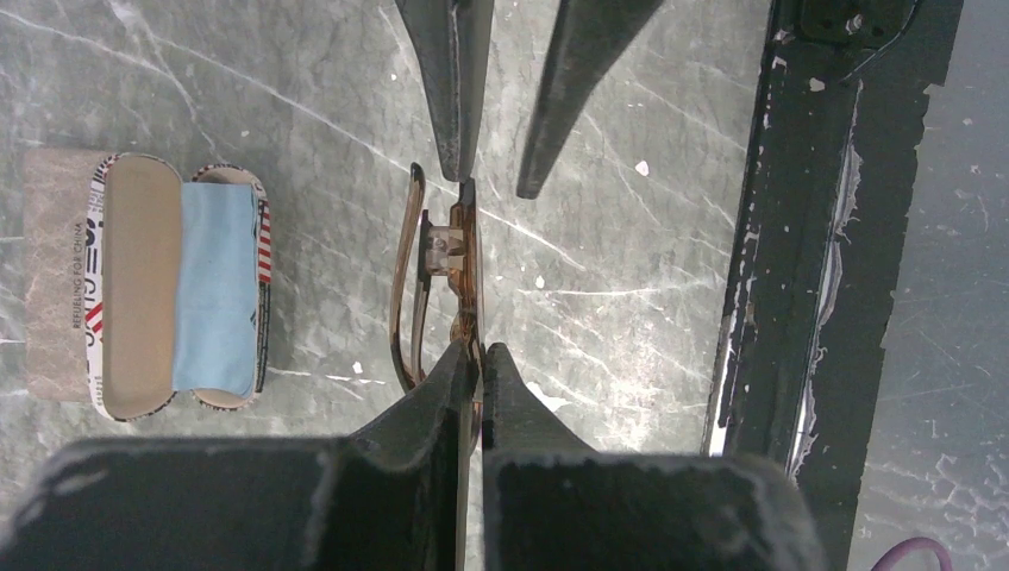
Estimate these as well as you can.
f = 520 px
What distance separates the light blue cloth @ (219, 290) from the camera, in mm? 339
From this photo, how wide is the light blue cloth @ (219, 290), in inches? 2.1
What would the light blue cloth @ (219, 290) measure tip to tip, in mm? 137
